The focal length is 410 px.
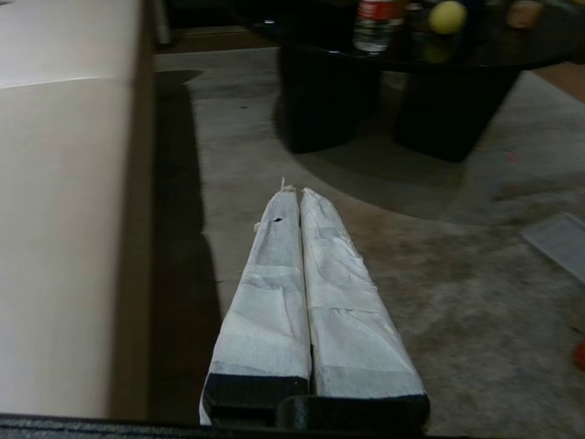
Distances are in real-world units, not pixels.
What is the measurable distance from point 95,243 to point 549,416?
2.736 feet

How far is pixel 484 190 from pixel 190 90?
1.155 m

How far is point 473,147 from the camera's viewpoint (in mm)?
1305

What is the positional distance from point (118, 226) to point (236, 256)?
54.3cm

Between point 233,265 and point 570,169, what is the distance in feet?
3.734

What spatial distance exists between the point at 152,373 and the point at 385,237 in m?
0.653

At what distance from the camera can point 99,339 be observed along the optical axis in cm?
35.5

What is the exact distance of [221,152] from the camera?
1329 millimetres

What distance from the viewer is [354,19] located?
3.352ft

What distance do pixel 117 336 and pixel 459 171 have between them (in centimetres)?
120.1

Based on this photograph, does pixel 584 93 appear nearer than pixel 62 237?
No

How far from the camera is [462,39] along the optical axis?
0.938 metres

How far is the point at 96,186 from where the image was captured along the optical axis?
19.53 inches

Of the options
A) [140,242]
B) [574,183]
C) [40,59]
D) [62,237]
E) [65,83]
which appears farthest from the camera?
[574,183]

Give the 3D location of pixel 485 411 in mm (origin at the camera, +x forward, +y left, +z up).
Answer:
(768, -352, -353)

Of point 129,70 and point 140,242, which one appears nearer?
point 140,242

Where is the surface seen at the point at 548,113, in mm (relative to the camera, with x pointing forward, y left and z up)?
(1643, -978, 406)

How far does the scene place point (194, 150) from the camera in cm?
132.7

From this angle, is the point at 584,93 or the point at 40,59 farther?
the point at 584,93

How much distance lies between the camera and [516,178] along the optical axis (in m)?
1.313

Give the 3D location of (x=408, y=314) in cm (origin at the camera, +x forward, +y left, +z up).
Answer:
(91.1, -25.2, -20.8)

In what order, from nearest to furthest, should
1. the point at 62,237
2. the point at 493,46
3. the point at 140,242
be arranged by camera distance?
the point at 62,237 → the point at 140,242 → the point at 493,46

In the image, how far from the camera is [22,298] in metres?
0.365
